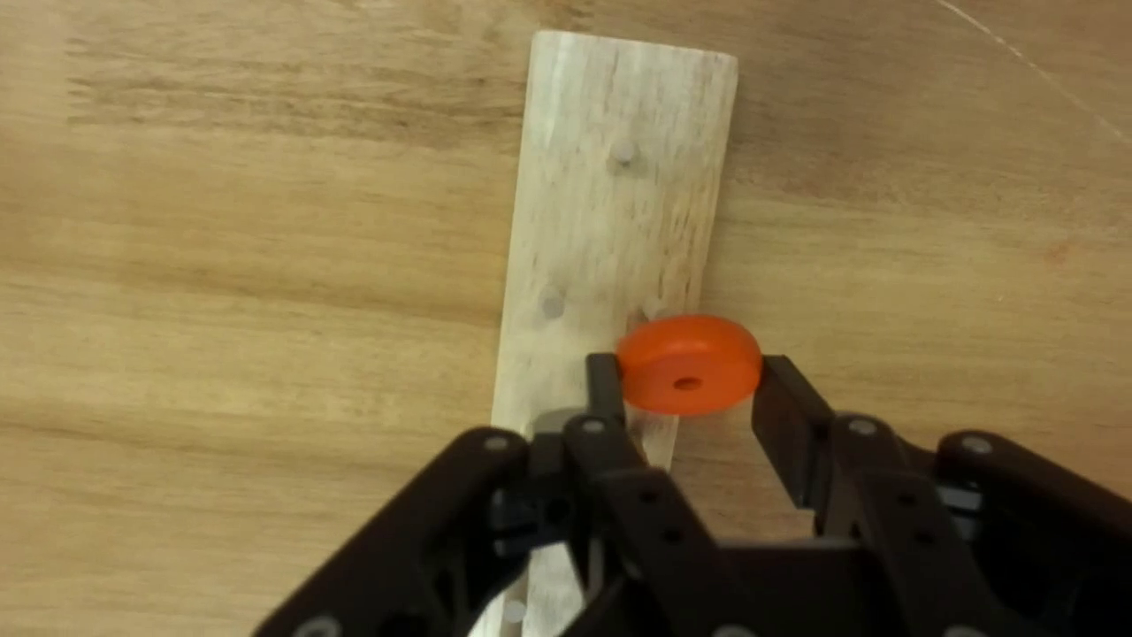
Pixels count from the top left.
In camera coordinates, the orange disk has a depth of 15.3 cm.
The true width of the orange disk is 3.3 cm.
